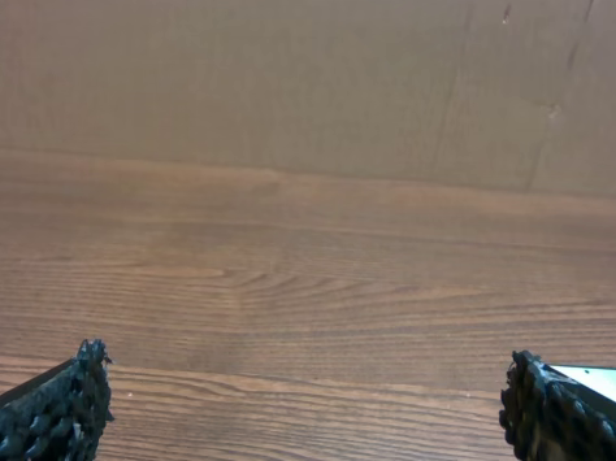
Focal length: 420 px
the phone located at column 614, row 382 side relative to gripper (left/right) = right
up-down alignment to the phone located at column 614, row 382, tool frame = 16.4 centimeters down
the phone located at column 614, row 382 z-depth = 30.5 centimeters
